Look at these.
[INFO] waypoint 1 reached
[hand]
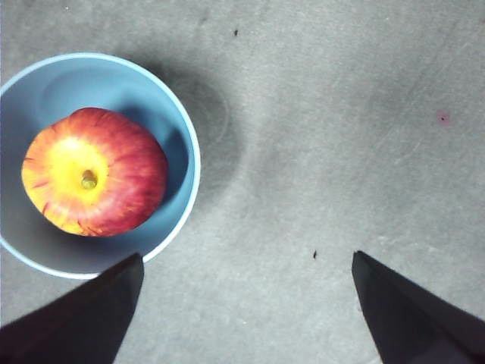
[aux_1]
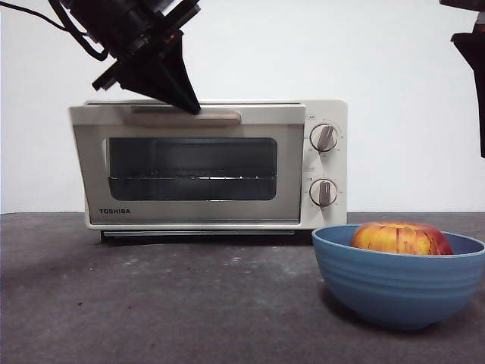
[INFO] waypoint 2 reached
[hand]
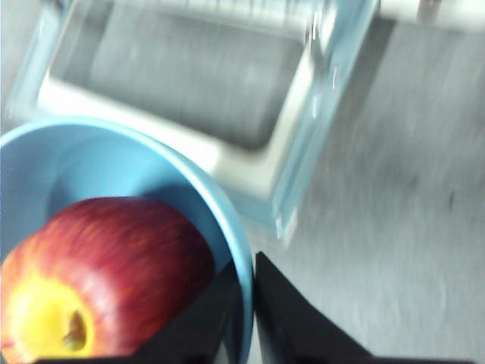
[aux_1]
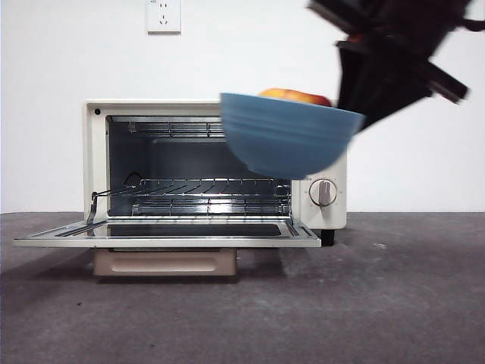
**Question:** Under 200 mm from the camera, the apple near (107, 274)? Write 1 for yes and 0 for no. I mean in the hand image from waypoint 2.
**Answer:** 1

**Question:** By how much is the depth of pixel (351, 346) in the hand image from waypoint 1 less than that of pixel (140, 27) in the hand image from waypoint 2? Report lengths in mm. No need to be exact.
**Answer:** 83 mm

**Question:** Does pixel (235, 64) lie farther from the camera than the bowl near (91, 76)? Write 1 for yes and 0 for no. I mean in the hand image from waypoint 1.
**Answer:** 1

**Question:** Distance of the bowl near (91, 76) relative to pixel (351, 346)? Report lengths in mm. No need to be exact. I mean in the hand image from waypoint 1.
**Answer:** 248 mm

